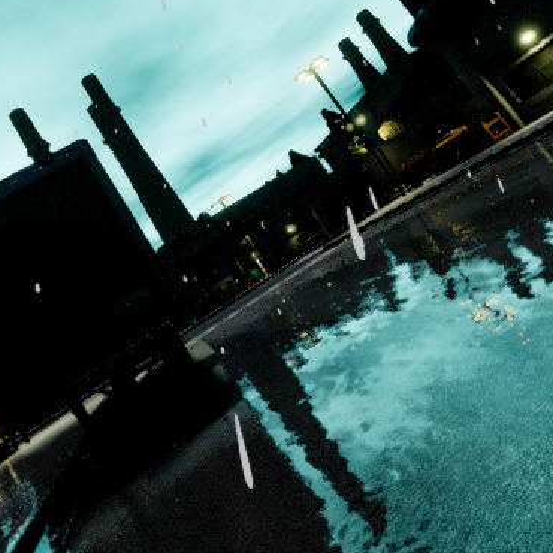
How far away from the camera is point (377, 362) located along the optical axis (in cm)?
453

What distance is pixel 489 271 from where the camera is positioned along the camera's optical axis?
17.0 feet

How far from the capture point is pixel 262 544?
277cm

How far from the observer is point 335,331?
22.4 ft

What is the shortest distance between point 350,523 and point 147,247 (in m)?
4.44

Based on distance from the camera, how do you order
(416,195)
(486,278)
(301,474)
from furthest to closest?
(416,195), (486,278), (301,474)

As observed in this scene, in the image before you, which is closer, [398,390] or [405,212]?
[398,390]

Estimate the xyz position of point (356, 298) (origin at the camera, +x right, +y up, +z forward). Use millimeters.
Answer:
(1237, -302, 8290)

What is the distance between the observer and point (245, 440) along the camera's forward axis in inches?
182

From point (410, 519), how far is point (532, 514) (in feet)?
1.68

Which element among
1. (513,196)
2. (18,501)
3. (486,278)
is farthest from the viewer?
(513,196)

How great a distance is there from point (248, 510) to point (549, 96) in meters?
23.6

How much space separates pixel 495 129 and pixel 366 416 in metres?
25.8

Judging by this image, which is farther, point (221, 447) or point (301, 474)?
point (221, 447)

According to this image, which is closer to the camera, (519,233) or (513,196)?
(519,233)

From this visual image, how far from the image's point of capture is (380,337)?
525cm

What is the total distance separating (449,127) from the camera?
3774 centimetres

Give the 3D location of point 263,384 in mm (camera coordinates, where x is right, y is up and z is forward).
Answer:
(-214, -1330, 6301)

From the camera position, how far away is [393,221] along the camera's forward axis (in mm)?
19768

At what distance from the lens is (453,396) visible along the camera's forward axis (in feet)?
10.3

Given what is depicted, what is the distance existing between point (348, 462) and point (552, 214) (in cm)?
423

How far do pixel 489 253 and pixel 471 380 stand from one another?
3.08 meters

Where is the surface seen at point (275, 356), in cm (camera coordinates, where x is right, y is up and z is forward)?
(-8, -118, 764)
